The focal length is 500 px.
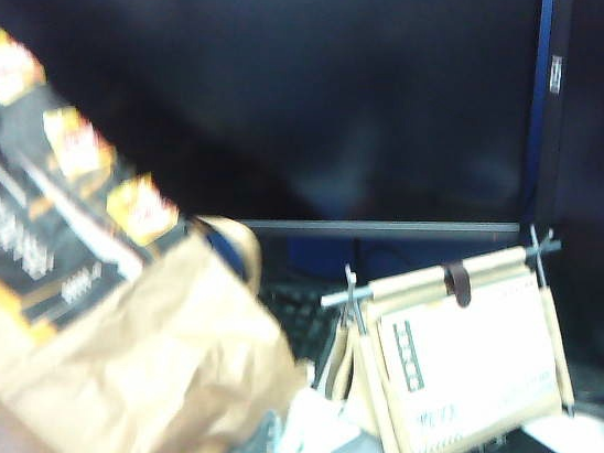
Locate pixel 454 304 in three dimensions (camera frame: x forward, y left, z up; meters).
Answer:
(0.427, -0.131, -0.067)

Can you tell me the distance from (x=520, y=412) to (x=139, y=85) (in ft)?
1.64

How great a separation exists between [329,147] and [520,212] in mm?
218

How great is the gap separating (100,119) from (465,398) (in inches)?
18.69

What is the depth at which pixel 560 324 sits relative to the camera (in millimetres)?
509

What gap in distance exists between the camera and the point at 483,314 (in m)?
0.43

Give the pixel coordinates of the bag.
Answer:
(101, 356)

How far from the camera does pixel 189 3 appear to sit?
0.52 meters

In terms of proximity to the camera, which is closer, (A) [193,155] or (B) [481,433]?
(B) [481,433]

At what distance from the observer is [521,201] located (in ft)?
1.72

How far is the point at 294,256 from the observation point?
26.96 inches

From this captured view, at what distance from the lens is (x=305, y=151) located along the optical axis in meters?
0.55

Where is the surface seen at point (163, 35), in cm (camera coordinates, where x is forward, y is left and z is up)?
(53.0, 14.3, 19.8)

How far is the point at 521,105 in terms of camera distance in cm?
49.2

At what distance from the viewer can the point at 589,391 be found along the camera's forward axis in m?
0.47

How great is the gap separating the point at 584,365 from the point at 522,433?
119mm

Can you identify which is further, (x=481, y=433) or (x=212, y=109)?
(x=212, y=109)
